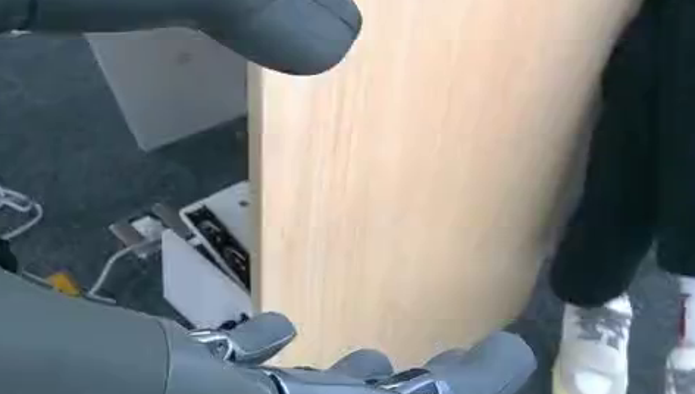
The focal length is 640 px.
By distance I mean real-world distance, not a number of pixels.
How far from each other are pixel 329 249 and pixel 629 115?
1.338 feet

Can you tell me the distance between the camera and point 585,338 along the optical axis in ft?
3.03

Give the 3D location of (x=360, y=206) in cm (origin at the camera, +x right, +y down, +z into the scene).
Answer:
(1.1, 0.8, 52.4)

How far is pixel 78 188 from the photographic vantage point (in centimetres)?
119.7

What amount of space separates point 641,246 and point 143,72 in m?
0.92

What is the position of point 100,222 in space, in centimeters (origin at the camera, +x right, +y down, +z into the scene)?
(-43.5, 4.5, 113.4)

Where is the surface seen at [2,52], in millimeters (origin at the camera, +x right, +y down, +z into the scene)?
(-844, -355, 1564)

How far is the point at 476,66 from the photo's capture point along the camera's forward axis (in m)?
0.55

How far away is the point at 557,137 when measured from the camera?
2.492ft

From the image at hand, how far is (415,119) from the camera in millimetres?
516

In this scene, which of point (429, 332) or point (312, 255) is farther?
point (429, 332)

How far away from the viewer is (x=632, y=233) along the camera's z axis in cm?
78.3

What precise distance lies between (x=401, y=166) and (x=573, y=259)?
1.369 feet

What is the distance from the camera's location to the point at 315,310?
554mm

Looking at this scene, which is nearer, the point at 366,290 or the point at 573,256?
the point at 366,290

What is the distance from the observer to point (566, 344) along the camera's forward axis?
0.94 meters

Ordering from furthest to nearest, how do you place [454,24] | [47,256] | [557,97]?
1. [47,256]
2. [557,97]
3. [454,24]

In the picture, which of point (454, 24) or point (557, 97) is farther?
point (557, 97)

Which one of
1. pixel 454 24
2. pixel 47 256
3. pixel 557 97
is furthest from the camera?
pixel 47 256

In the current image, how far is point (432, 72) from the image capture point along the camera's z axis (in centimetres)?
50.1

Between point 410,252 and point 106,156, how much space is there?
33.88 inches

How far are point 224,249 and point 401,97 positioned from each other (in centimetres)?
50.5

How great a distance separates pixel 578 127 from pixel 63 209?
880mm
